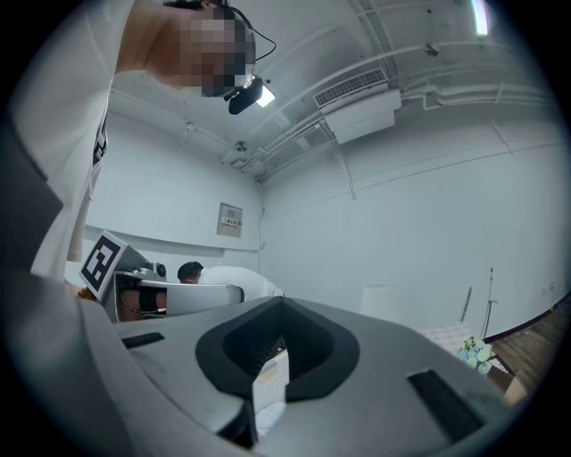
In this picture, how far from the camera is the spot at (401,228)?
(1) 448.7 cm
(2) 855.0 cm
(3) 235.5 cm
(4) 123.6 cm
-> (4) 123.6 cm
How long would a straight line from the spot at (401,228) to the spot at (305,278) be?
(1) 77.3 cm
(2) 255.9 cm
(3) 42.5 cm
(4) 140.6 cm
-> (4) 140.6 cm
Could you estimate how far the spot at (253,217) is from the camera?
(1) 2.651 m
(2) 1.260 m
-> (1) 2.651 m
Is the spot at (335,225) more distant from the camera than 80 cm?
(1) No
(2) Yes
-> (2) Yes
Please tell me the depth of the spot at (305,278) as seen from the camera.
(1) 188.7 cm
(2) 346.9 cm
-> (1) 188.7 cm
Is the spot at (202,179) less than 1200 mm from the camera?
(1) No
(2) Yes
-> (1) No
